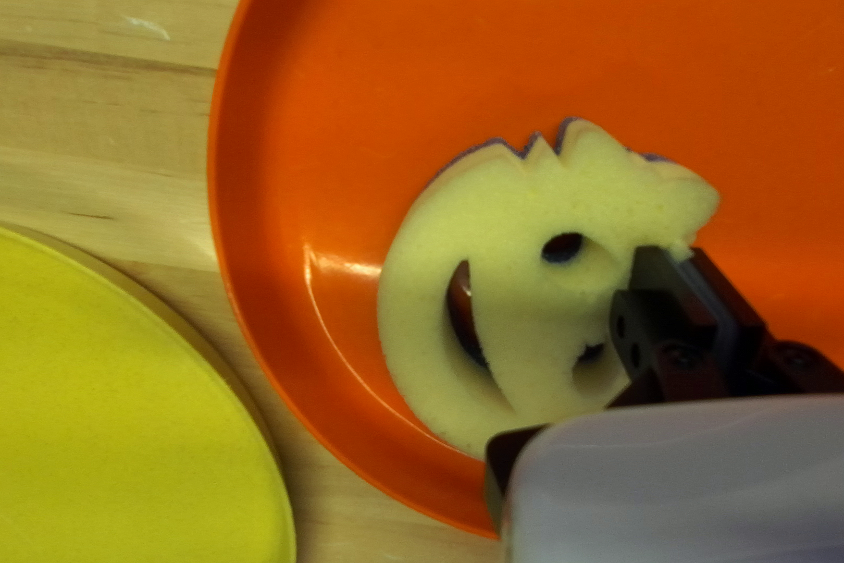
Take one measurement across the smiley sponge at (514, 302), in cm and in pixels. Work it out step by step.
Real size ≈ 10.7 cm
Edges: (445, 440), (602, 129)
Size in the image = sqrt((602 - 445)^2 + (440 - 129)^2) = 348 px
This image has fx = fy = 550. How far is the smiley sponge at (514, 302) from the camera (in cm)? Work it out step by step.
Distance = focal length * real size / size in the image = 550 * 10.7 / 348 = 16.9 cm
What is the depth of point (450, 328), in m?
0.177
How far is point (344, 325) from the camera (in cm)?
20.3
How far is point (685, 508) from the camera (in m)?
0.065
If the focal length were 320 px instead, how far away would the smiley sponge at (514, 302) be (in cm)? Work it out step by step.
Distance = focal length * real size / size in the image = 320 * 10.7 / 348 = 9.8 cm
